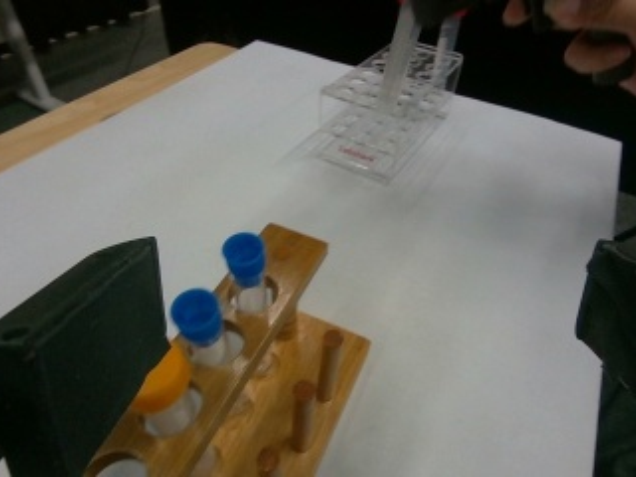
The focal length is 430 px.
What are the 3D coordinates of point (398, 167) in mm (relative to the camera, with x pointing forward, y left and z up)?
(423, -79, 69)

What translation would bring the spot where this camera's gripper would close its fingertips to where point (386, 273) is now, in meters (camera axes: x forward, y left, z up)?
(0.211, -0.039, -0.019)

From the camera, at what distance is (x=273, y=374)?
0.809 feet

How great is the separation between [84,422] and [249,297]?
0.117 metres

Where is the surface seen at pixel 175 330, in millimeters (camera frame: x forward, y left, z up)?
(281, 92, -60)

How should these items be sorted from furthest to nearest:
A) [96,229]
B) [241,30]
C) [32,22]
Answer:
[32,22] > [241,30] > [96,229]

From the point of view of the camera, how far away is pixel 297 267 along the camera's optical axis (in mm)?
212

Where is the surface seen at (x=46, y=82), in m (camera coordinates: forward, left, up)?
(1.823, 1.132, 0.652)

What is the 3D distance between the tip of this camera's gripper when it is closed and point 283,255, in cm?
10.8

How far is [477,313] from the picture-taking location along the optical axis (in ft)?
0.985

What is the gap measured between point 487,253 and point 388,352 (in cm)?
12.9

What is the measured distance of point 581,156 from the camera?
0.450m

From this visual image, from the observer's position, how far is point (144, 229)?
34.9 centimetres

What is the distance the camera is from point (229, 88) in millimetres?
530

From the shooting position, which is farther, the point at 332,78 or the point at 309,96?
the point at 332,78

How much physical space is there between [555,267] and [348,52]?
98.3cm

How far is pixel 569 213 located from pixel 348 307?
23.2 cm

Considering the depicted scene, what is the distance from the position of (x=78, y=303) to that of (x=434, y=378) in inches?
9.40

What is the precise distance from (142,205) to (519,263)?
31.4cm

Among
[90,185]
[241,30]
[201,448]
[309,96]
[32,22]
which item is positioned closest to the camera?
[201,448]

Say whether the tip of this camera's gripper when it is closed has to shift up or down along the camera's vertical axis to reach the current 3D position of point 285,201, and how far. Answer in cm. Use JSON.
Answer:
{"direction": "up", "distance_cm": 4.0}

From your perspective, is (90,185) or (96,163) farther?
(96,163)

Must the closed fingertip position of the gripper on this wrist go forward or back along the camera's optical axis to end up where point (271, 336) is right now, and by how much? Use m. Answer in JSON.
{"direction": "forward", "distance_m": 0.076}

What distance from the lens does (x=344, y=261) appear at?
332 millimetres

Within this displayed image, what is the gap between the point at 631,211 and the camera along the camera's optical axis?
48.46 inches

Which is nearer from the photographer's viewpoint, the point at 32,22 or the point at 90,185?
the point at 90,185

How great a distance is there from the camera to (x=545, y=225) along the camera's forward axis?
0.369 m
